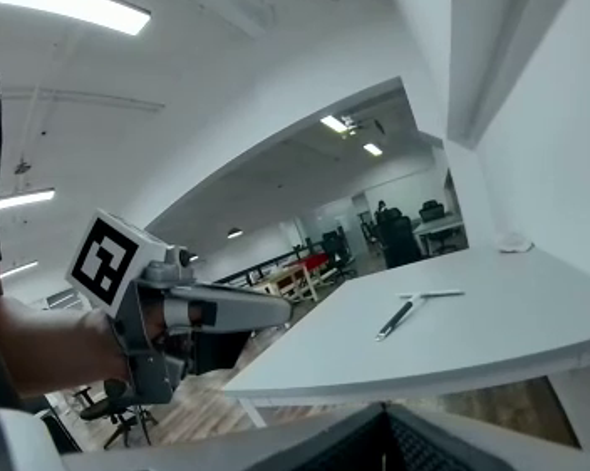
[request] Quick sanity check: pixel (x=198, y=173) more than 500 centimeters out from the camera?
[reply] No.
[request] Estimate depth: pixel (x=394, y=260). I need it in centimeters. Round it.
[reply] 291 centimeters.
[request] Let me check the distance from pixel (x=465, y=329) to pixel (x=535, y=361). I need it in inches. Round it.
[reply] 7 inches.
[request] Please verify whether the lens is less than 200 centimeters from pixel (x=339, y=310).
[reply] Yes.
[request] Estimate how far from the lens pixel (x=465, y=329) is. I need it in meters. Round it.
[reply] 0.42 meters.
